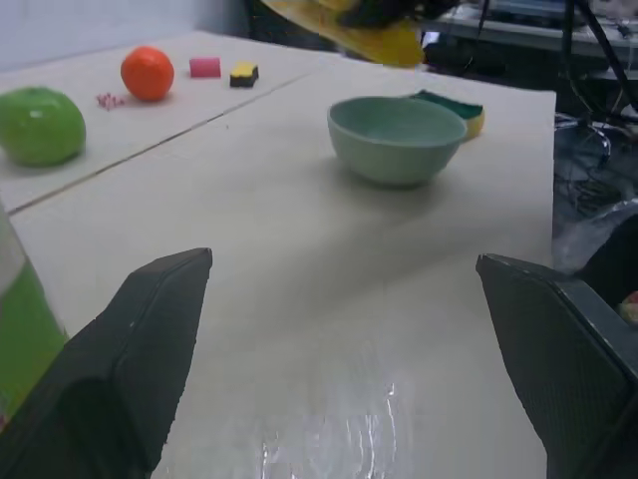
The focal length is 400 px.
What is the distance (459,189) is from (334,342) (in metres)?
0.215

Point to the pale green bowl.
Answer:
(397, 139)

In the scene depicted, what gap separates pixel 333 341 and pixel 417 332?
0.049m

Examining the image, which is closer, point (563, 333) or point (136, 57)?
point (563, 333)

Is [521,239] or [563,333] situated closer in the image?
[563,333]

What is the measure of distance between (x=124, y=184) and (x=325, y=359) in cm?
24.8

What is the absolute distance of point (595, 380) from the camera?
0.061 metres

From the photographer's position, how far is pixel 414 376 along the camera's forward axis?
0.674 feet

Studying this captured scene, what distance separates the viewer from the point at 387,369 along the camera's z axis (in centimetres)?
20.8

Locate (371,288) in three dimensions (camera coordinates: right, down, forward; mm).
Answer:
(34, 31, 255)

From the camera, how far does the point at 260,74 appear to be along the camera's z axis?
0.648m

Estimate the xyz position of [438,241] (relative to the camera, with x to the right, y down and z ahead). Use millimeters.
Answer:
(90, 1, 297)

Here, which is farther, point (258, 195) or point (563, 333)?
point (258, 195)

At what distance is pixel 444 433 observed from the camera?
0.595 feet

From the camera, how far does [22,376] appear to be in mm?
100

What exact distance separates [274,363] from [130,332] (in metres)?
0.156

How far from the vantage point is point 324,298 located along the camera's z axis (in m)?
0.247

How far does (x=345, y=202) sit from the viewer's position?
0.336m

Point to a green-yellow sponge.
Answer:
(453, 104)
